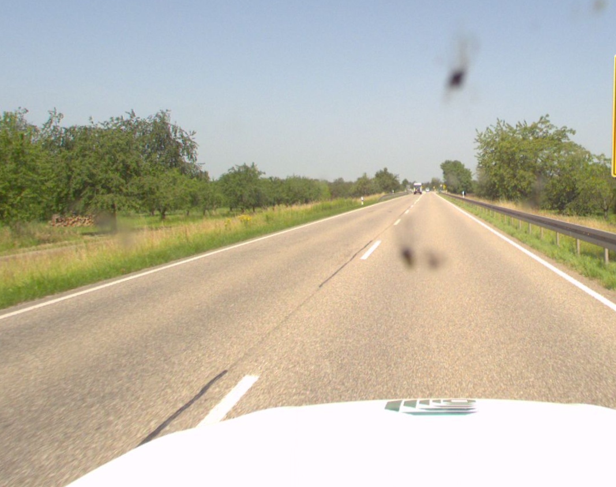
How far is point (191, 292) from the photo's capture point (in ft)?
30.3

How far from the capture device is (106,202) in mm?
39821

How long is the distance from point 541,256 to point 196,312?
783 centimetres

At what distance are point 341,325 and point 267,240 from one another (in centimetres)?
1170

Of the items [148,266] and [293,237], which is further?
[293,237]

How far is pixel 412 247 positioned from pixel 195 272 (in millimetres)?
5867

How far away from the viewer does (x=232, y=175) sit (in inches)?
2622

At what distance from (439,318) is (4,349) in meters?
4.47

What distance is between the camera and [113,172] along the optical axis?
4267cm

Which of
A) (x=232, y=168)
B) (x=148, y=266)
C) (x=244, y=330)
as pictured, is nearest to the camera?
(x=244, y=330)

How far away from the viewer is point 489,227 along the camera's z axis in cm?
2138

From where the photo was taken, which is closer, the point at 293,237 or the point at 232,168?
the point at 293,237

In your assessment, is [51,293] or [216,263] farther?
[216,263]

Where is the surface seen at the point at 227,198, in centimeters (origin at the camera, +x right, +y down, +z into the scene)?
(-826, -506, 6494)

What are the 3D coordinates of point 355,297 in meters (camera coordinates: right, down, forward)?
(0.74, 0.76, 8.20)

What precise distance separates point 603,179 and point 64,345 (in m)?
36.0

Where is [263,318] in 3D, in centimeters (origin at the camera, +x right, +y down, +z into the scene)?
(-46, 87, 711)

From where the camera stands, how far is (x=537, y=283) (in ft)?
28.2

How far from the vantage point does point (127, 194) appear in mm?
42364

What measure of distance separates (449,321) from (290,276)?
177 inches

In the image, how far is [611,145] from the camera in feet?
35.3

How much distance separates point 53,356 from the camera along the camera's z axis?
6063 mm

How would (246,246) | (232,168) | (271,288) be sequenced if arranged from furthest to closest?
(232,168), (246,246), (271,288)
